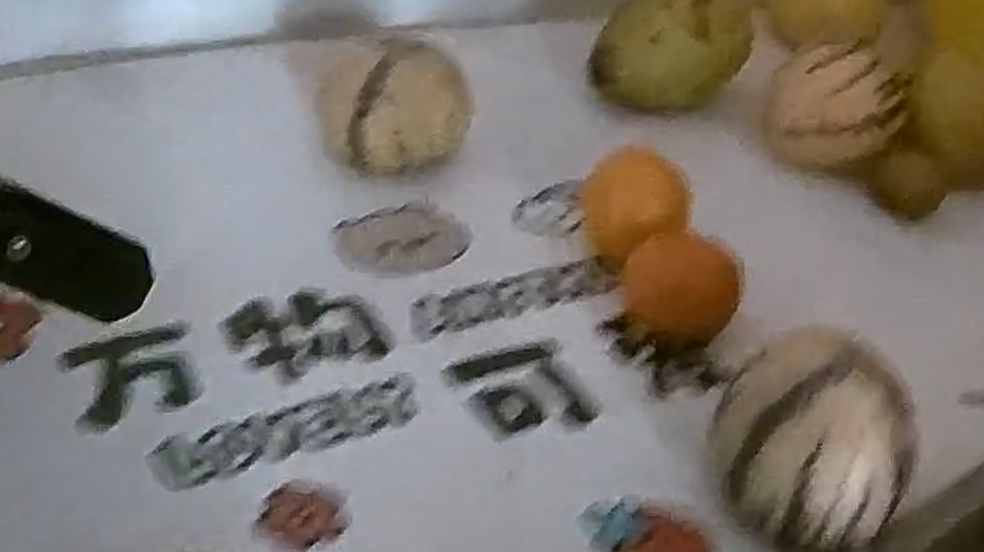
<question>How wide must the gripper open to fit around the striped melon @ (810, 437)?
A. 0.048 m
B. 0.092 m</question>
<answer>A</answer>
